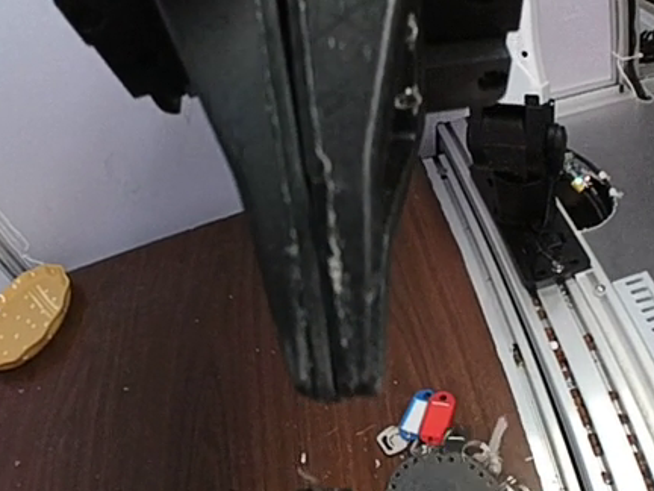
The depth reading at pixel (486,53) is 11.5 centimetres.
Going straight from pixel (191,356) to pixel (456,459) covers 29.8 centimetres.
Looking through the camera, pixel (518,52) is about 37.7 centimetres away.
